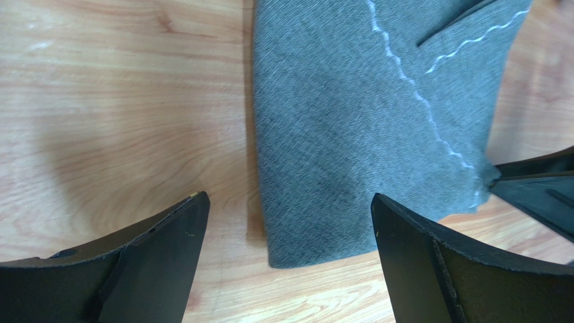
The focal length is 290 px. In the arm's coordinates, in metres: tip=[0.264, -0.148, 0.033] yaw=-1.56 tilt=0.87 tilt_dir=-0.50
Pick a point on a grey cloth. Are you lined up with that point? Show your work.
Grey cloth: at (377, 71)
Going straight down, the gripper lands at: (279, 196)
Offset right in the picture ~ 0.071 m
Offset up in the picture ~ 0.072 m
Picture right, in the arm's axes = (cos(yaw), sin(yaw)) = (cos(-1.56), sin(-1.56)) = (0.011, -1.000)
Picture up, in the arm's axes = (-sin(yaw), cos(yaw)) = (1.000, 0.011)
Move = offset right * picture right + offset up * picture up = 0.071 * (0.011, -1.000) + 0.072 * (1.000, 0.011) = (0.073, -0.070) m
Target = tip + move = (0.264, -0.148) + (0.073, -0.070) = (0.337, -0.218) m
Distance to move = sqrt(0.073**2 + (-0.070)**2) = 0.101 m
Lined up (within 0.02 m)? 0.101 >= 0.02, so no
